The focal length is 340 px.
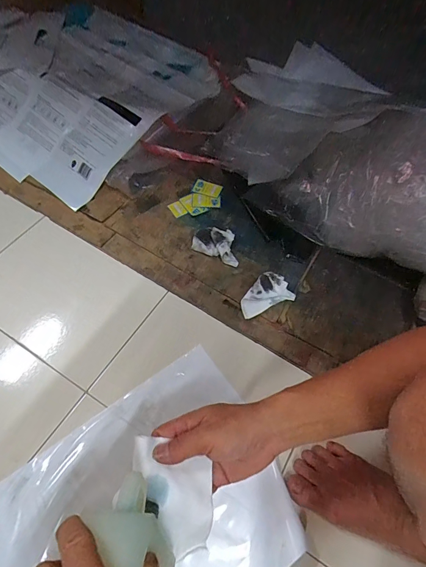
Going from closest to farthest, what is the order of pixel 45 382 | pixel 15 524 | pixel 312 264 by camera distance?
pixel 15 524 < pixel 45 382 < pixel 312 264

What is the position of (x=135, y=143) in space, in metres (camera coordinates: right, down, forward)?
(-0.166, -0.302, 0.740)

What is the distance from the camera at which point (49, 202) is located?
711 millimetres

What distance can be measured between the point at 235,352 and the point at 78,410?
25.6cm

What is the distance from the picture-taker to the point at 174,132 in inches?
31.99

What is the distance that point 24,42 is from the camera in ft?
2.910

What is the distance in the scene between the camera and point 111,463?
1.556ft

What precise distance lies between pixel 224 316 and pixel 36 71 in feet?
2.542

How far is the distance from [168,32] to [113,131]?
637 millimetres

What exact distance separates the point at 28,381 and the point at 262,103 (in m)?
0.741

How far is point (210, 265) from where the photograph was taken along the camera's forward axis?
0.646 metres

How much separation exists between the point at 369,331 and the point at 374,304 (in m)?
0.052

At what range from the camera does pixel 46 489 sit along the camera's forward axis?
0.453 m

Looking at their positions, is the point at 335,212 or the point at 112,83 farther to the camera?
the point at 112,83

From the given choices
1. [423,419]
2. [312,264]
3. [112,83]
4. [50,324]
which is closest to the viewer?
[423,419]

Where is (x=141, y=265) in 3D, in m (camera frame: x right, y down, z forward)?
(-0.135, -0.034, 0.645)

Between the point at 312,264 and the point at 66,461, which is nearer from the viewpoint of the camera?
the point at 66,461

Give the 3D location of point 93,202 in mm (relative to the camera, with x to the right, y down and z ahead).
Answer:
(-246, -168, 706)

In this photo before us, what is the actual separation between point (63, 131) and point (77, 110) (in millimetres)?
60

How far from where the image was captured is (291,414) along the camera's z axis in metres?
0.334

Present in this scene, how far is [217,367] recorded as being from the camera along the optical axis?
54.9 cm

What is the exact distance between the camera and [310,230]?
2.221ft

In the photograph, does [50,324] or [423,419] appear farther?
[50,324]
